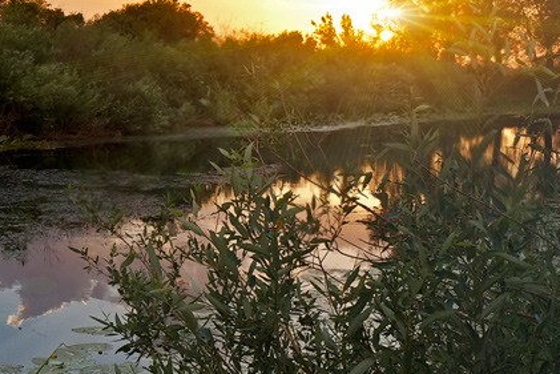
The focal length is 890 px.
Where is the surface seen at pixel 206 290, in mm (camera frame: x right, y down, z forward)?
(-184, 257, 2256)

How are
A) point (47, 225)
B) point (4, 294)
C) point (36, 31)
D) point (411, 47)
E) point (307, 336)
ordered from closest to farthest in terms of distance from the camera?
point (307, 336)
point (411, 47)
point (4, 294)
point (47, 225)
point (36, 31)

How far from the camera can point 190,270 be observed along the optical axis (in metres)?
6.67

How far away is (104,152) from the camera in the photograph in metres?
16.1

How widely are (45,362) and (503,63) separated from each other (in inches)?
136

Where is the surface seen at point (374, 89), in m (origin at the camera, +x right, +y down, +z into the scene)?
(0.28, -0.29, 2.69)

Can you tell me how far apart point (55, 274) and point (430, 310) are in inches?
215

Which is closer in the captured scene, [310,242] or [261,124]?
[310,242]

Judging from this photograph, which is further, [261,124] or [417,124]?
[261,124]

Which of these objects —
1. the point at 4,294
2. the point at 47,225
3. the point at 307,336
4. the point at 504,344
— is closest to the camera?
the point at 504,344

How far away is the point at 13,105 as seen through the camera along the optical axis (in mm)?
17711

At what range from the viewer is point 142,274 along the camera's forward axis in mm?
3024

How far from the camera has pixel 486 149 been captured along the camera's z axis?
6.78 ft

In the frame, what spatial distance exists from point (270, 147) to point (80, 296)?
423 cm

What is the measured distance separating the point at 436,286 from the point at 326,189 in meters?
0.46

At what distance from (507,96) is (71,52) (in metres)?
19.2

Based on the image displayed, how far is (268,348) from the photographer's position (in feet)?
7.10

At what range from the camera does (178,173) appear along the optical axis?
1231 centimetres

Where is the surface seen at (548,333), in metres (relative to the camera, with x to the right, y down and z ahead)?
(0.59, 0.32, 2.03)

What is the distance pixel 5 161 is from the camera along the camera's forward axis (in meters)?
14.4

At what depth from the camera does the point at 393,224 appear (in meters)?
2.22

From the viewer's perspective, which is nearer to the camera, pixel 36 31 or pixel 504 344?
pixel 504 344

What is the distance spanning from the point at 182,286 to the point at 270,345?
107 centimetres
